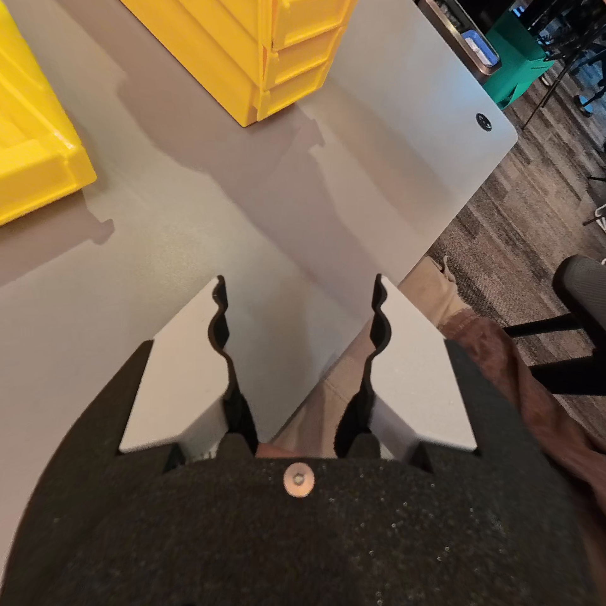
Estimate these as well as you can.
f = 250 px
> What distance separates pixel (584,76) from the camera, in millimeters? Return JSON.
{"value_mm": 2710}
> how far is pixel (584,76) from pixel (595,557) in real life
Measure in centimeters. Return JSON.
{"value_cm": 456.0}
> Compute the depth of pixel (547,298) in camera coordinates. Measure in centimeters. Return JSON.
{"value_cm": 145.9}
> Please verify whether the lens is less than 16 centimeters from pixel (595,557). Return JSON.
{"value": false}
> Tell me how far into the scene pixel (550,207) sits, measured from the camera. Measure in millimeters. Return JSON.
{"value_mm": 1748}
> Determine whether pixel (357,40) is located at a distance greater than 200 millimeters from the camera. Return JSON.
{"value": true}
